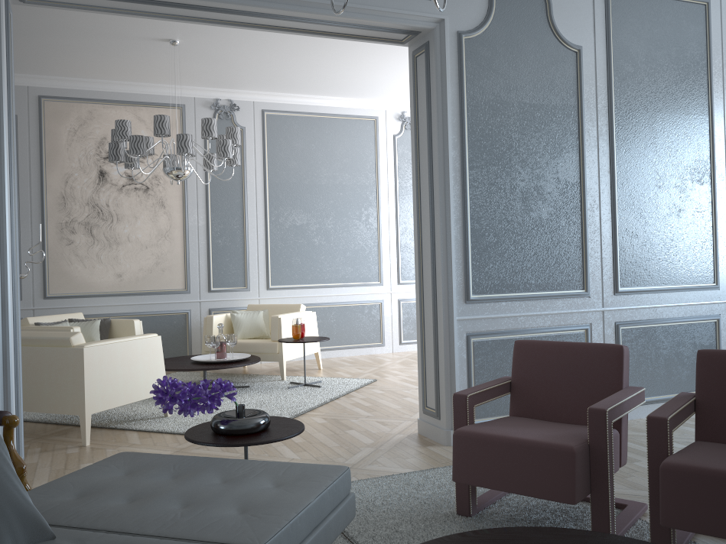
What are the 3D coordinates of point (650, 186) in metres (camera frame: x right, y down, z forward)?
(1.73, -0.52, 4.08)

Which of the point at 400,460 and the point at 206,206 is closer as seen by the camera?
the point at 400,460

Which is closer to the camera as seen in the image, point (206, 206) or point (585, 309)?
point (585, 309)

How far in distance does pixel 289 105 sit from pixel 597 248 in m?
4.06

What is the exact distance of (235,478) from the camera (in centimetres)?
191

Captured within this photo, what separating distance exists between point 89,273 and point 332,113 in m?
2.93

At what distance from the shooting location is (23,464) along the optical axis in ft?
7.88

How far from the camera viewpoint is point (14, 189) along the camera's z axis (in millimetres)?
2864

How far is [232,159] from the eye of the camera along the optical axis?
5.35 metres

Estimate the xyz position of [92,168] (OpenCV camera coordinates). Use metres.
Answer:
(-2.50, -0.96, 6.27)

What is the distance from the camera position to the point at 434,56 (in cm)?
355

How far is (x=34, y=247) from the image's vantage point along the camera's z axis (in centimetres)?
609

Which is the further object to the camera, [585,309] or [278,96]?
[278,96]

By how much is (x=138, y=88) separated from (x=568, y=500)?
18.6ft

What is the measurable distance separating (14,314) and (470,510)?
2017 millimetres

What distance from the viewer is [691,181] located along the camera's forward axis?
166 inches

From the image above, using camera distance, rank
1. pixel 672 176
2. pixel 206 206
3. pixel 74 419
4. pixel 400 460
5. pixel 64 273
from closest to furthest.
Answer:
pixel 400 460 < pixel 672 176 < pixel 74 419 < pixel 64 273 < pixel 206 206

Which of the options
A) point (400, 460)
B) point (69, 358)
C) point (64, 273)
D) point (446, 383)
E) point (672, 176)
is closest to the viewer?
point (400, 460)

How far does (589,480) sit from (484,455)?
34 cm

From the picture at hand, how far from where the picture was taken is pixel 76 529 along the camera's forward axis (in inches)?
61.7

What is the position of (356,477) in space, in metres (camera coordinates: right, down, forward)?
(-0.03, 0.93, 3.07)

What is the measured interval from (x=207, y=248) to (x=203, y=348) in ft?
3.62

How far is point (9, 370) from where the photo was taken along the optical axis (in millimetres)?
2777
